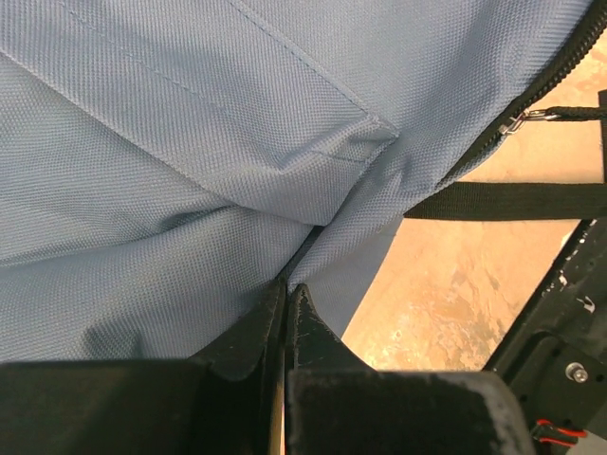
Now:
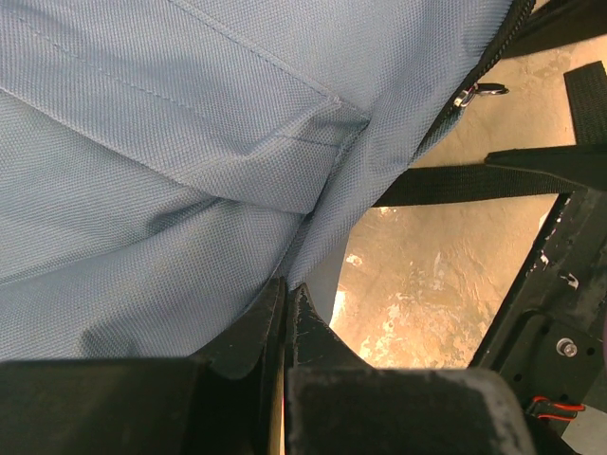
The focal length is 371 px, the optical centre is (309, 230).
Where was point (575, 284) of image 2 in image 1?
[591, 308]
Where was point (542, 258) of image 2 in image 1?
[561, 278]
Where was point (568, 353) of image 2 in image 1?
[578, 378]
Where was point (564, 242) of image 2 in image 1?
[585, 263]
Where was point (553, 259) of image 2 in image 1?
[572, 280]
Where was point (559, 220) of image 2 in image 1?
[582, 241]
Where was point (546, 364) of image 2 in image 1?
[553, 387]
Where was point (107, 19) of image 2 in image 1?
out of view
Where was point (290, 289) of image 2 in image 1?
on the gripper
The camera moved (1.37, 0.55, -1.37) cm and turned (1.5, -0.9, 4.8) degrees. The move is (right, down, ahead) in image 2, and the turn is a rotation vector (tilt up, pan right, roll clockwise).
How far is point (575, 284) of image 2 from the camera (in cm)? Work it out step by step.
In image 1: (591, 308)
Lens distortion: small
With the camera's turn undone = (591, 308) rotated by (-1.5, 0.9, -4.8) degrees = (608, 295)
Shift in x = 608 - 575 = 33 px
Pixels from centre = 608 - 309 = 299 px
Depth = (focal length * move right - pixels from centre * move ahead) / shift = (371 * 1.37 - 299 * (-1.37)) / 33 = (508.27 - (-409.63)) / 33 = 917.9 / 33 = 27.8 cm
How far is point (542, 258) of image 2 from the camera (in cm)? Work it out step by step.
In image 1: (561, 278)
Lens distortion: small
With the camera's turn undone = (561, 278) rotated by (-1.5, 0.9, -4.8) degrees = (574, 267)
Shift in x = 574 - 542 = 32 px
Pixels from centre = 574 - 309 = 265 px
Depth = (focal length * move right - pixels from centre * move ahead) / shift = (371 * 1.37 - 265 * (-1.37)) / 32 = (508.27 - (-363.05)) / 32 = 871.32 / 32 = 27.2 cm
